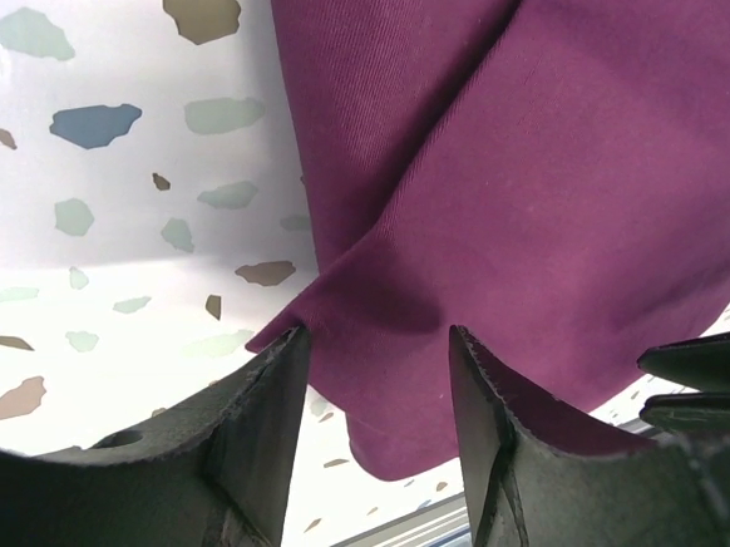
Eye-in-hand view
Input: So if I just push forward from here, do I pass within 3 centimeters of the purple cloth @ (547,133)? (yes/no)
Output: No
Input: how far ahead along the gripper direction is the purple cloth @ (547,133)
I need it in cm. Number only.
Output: 3.9
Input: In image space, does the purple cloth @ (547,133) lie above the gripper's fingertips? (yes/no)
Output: Yes
